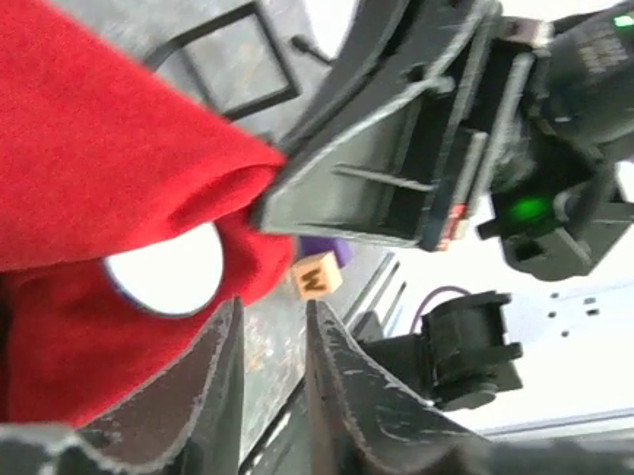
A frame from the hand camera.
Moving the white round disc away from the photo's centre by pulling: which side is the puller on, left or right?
Left.
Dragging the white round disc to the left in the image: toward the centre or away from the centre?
Away from the centre.
